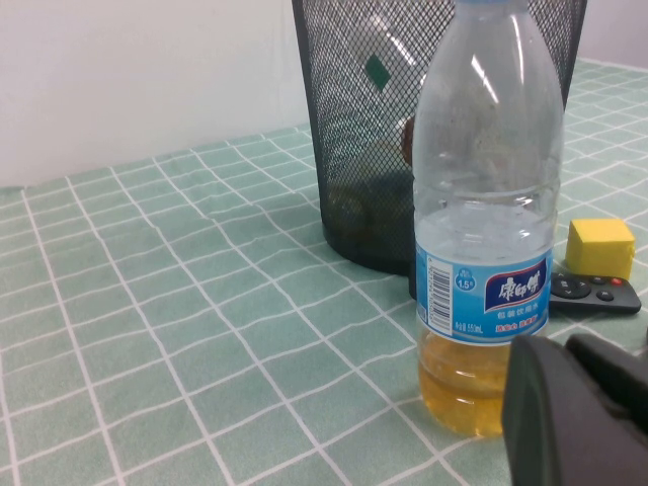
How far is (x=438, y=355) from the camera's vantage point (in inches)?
11.97

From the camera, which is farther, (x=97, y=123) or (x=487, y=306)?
(x=97, y=123)

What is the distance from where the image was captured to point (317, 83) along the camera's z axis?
44.2 cm

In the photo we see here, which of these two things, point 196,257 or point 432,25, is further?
point 196,257

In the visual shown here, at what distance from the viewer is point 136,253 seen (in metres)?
0.528

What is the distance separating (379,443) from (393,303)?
0.417 feet

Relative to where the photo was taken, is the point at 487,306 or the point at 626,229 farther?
the point at 626,229

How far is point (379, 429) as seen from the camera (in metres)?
0.328

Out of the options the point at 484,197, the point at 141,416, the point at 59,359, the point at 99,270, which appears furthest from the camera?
the point at 99,270

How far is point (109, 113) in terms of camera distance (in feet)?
2.289

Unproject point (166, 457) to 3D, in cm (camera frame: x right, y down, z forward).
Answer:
(-8.1, 10.9, 32.6)

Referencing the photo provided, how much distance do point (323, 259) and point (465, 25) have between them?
0.272 meters

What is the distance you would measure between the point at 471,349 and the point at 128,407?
0.665 feet

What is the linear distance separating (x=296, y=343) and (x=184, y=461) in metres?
0.106

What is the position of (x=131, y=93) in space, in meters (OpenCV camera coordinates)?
(-0.215, -0.180, 0.700)

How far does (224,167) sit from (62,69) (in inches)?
7.73

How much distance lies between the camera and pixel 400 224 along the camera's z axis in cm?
44.9

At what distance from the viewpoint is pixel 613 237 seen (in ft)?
1.362

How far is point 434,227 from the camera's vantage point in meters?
0.275

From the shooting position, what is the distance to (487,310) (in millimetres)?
279

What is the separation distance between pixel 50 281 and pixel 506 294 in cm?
37.5

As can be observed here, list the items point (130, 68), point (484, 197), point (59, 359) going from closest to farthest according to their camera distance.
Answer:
point (484, 197), point (59, 359), point (130, 68)

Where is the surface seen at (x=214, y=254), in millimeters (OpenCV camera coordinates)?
(-89, 2, 514)
